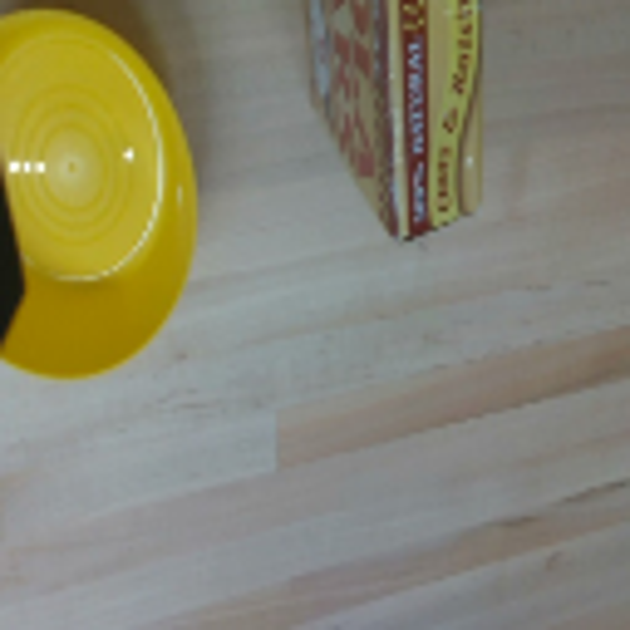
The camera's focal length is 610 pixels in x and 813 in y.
- how far apart pixel (292, 479) and pixel (450, 415)
A) 5 inches
B) 8 inches
- A
- Is it more than 20 inches from the camera to pixel (519, 81)?
A) No
B) Yes
- A
- Now find how far pixel (268, 415) is from pixel (95, 479).
A) 3 inches
B) 5 inches
- B
- How far does the camera sit from pixel (268, 415)?
A) 9 inches
B) 17 inches
- B
